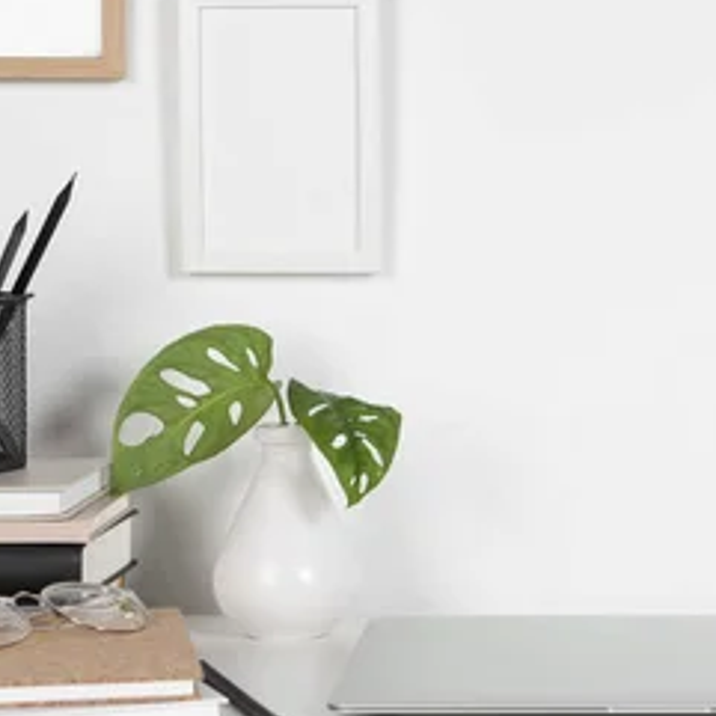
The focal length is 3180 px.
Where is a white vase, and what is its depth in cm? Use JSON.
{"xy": [286, 548], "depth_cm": 168.1}
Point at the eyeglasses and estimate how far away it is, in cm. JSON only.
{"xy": [22, 616], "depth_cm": 154.5}
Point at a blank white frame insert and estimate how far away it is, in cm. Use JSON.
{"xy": [280, 132], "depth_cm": 177.6}
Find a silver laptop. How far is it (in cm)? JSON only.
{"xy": [664, 664], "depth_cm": 160.2}
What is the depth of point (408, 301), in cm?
178.2
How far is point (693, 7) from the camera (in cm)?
177.1
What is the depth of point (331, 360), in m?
1.785
